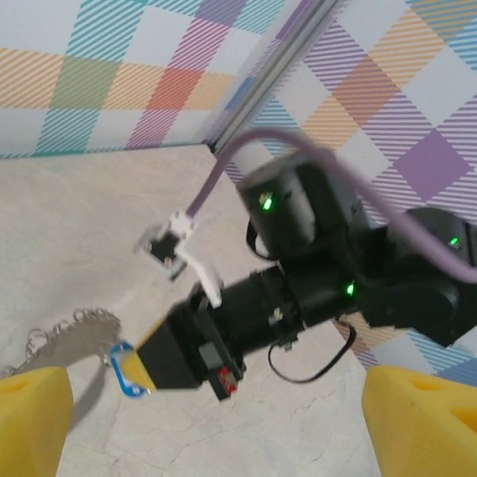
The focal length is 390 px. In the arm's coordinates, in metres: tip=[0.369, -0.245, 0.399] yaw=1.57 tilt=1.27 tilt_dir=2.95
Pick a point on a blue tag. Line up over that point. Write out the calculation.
Blue tag: at (130, 388)
Spot straight below the gripper: below the image
Gap right in the image ≈ 0.062 m
Gap up in the image ≈ 0.096 m
Image right, in the arm's axes = (cos(yaw), sin(yaw)) = (cos(1.57), sin(1.57)) = (0.001, 1.000)
Image up, in the arm's axes = (-sin(yaw), cos(yaw)) = (-1.000, 0.001)
Move = gap right × image right + gap up × image up = 0.062 × (0.001, 1.000) + 0.096 × (-1.000, 0.001) = (-0.096, 0.062) m
Target = tip + move = (0.369, -0.245) + (-0.096, 0.062) = (0.273, -0.183) m
Length of the move = √((-0.096)² + 0.062²) = 0.114 m
Lined up before moving (within 0.02 m)? 0.114 ≥ 0.02, so no
